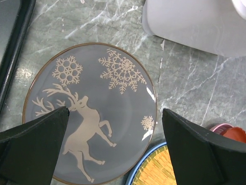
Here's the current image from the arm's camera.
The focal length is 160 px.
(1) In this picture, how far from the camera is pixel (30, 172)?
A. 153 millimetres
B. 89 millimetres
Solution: B
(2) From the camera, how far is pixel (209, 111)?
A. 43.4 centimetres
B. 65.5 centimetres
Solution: A
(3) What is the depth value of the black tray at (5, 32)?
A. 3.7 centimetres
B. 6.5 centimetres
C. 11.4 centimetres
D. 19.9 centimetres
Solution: D
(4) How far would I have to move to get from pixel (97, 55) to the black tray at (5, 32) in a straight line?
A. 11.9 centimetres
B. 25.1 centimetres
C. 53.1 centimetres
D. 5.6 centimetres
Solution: A
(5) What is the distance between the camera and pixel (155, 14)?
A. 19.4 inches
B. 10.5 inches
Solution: B
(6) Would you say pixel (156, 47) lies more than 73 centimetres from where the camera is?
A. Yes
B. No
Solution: B
